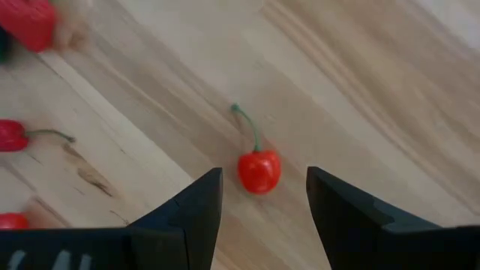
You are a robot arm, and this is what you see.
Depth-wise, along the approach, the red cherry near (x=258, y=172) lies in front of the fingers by 0.02 meters.
